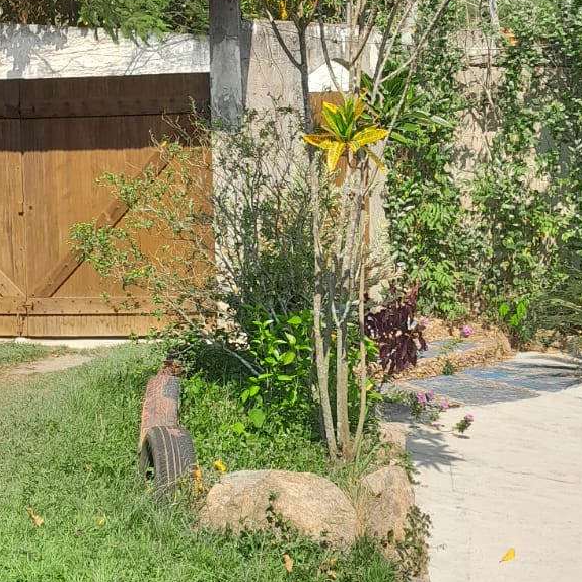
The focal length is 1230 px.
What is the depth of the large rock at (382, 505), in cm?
493.4
